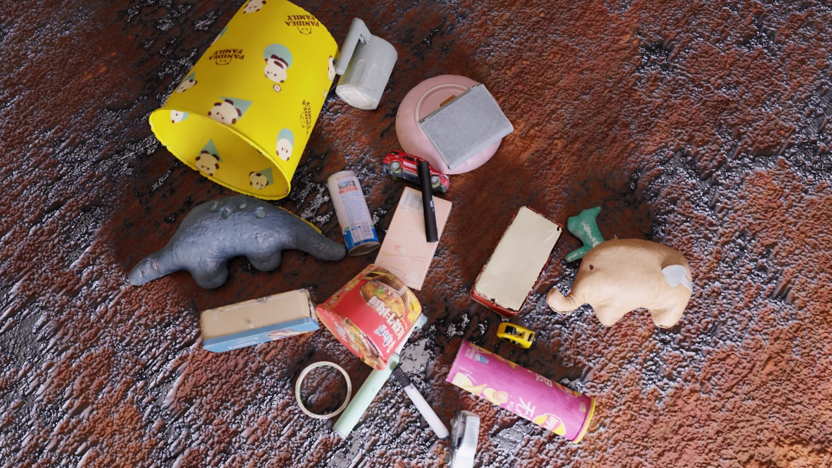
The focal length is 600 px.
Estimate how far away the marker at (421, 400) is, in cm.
90.4
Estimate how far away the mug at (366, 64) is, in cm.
103.0
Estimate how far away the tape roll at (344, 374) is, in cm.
91.8
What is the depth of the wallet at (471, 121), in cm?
99.7
